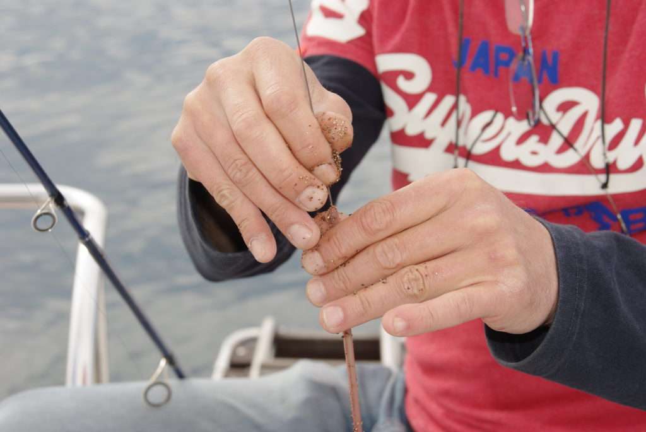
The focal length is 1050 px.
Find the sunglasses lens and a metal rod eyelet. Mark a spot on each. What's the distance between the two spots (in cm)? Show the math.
Sunglasses lens: pixel (523, 89), depth ~ 76.0 cm
Metal rod eyelet: pixel (159, 386), depth ~ 76.8 cm
Difference in the image plane ~ 34.3 cm
Depth difference = 76.8 - 76.0 = 0.8 cm
Distance = sqrt(difference in the image plane**2 + depth difference**2) = sqrt(34.3**2 + 0.8**2) = 34.3 cm
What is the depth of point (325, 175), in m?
0.585
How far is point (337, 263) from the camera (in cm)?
60.1
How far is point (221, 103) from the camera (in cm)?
61.3
